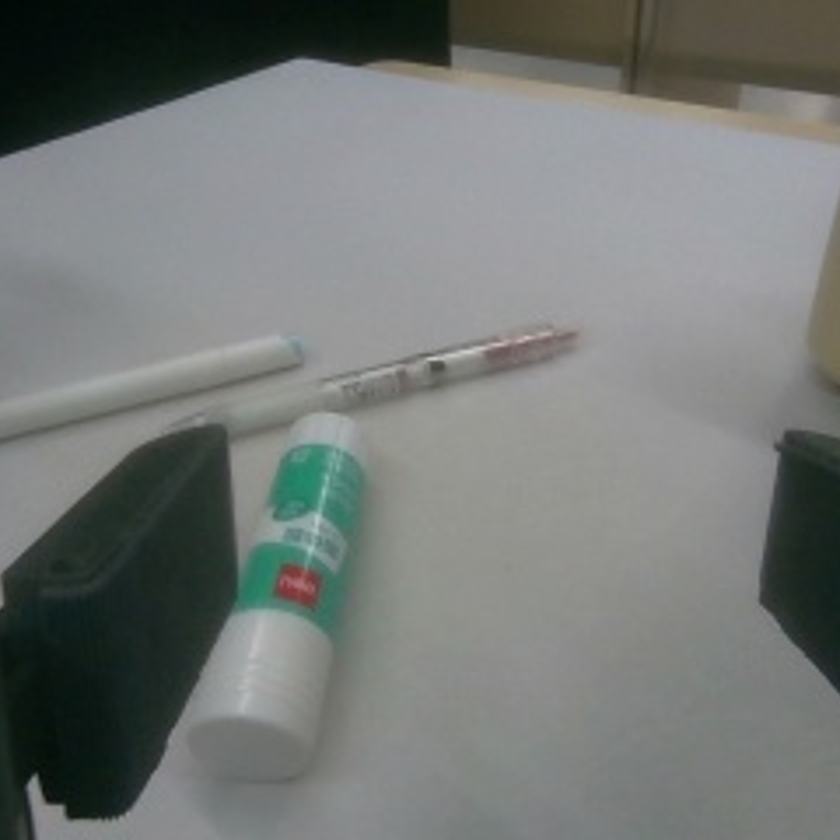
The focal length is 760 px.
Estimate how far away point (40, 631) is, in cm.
6.5
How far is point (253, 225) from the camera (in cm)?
38.6
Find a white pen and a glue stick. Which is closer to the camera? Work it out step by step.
White pen: at (355, 390), depth: about 25.6 cm
Glue stick: at (253, 719), depth: about 14.6 cm
Comparison: 14.6 < 25.6
Answer: glue stick
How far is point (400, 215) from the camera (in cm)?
38.0
